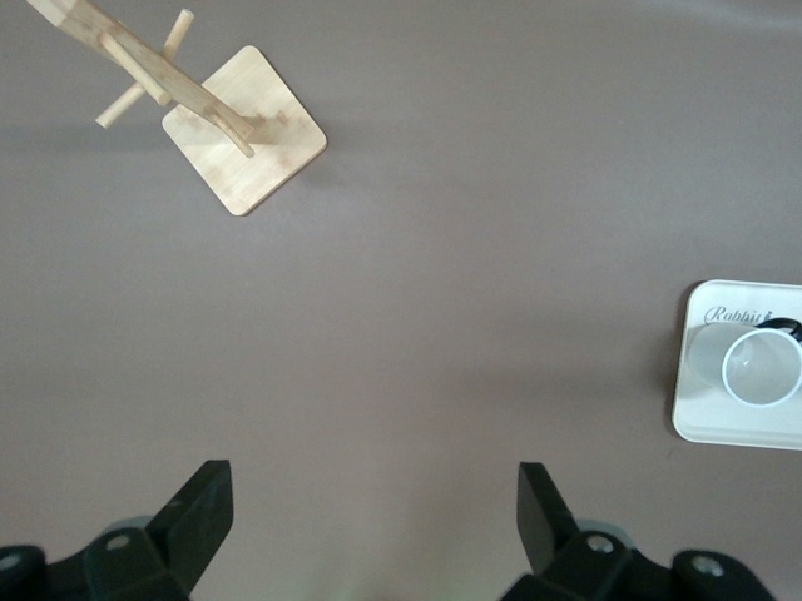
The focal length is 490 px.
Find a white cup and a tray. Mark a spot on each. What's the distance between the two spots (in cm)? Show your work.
White cup: at (749, 362), depth ~ 63.9 cm
Tray: at (708, 416), depth ~ 65.5 cm
Difference in the image plane ~ 8.7 cm
Depth difference = 65.5 - 63.9 = 1.6 cm
Straight-line distance = sqrt(difference in the image plane**2 + depth difference**2) = sqrt(8.7**2 + 1.6**2) = 8.8 cm
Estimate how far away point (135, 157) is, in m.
0.647
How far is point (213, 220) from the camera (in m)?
0.652
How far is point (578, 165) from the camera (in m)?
0.628
